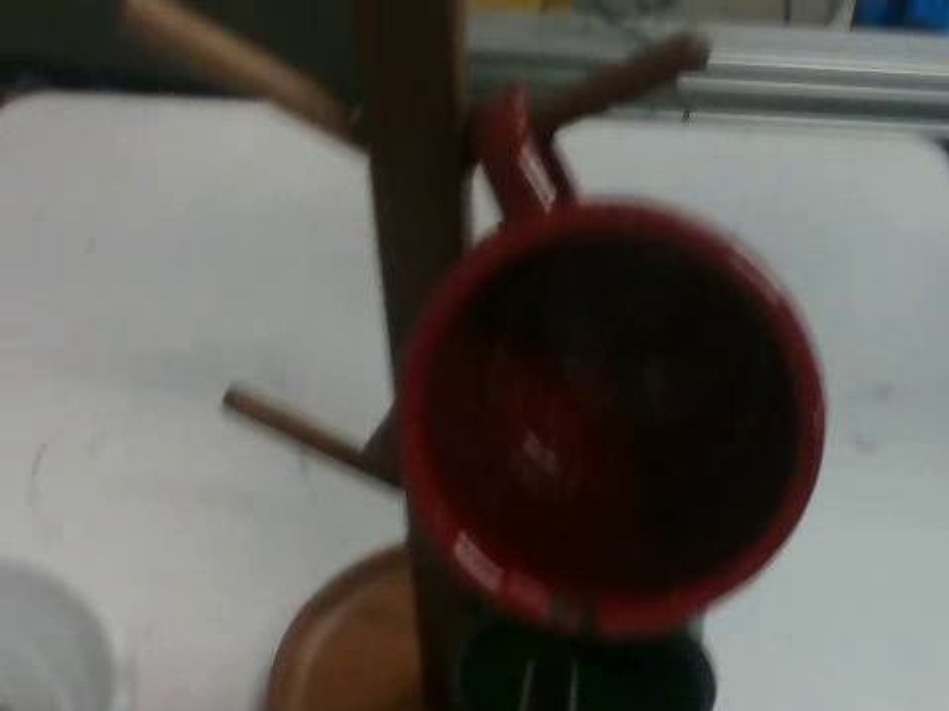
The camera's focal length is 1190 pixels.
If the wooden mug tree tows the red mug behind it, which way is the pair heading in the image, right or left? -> left
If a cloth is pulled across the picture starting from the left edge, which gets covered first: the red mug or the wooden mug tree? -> the wooden mug tree
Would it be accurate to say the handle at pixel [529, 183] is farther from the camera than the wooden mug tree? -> no
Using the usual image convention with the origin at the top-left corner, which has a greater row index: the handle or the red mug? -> the red mug
